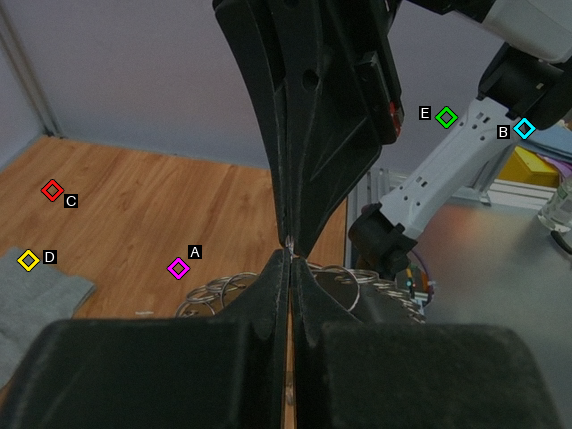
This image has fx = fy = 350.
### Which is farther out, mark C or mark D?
mark C

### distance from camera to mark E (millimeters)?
701 millimetres

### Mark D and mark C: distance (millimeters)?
193 millimetres

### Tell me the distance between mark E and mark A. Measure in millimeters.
590 millimetres

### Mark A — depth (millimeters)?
579 millimetres

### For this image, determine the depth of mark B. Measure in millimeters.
409 millimetres

